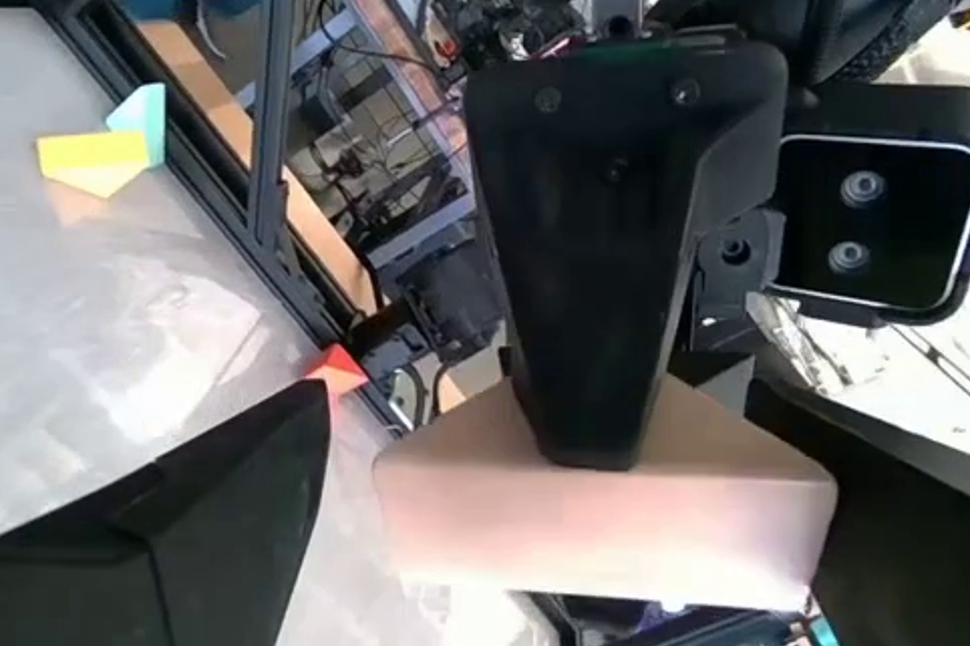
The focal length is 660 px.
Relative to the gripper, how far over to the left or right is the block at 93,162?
Left 24.2 cm
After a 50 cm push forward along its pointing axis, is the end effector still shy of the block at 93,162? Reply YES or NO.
NO
